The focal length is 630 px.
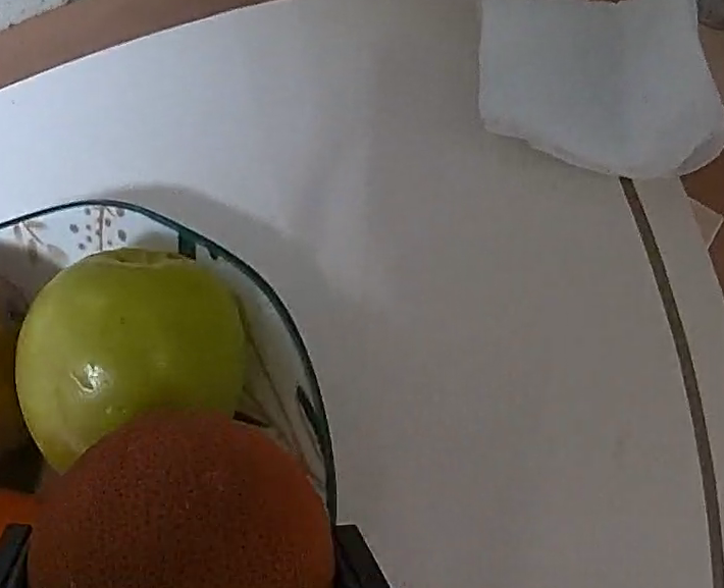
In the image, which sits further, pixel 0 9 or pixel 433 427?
pixel 0 9

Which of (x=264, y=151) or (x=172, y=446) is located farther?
(x=264, y=151)

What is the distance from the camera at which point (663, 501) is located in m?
0.166

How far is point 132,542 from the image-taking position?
83 millimetres

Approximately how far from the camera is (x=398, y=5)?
22.1 centimetres

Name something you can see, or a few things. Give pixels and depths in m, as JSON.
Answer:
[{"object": "plate", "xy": [83, 221], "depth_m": 0.168}, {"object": "dark orange", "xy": [182, 568], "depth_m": 0.082}]

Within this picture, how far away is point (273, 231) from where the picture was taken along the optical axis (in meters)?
0.193

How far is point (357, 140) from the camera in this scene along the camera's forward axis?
203 millimetres

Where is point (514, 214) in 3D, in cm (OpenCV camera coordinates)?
(4.8, -2.5, 19.3)

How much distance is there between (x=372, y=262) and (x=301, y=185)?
34mm

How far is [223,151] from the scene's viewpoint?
203mm

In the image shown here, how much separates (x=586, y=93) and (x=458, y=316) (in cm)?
8.9

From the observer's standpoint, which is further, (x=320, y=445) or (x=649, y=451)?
(x=649, y=451)

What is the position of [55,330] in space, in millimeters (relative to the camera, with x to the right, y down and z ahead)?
(-64, 7, 121)

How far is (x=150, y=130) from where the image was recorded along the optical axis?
208 mm

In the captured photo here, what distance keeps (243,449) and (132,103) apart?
16.1cm

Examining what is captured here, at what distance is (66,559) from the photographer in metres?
0.082

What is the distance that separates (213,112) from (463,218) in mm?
91
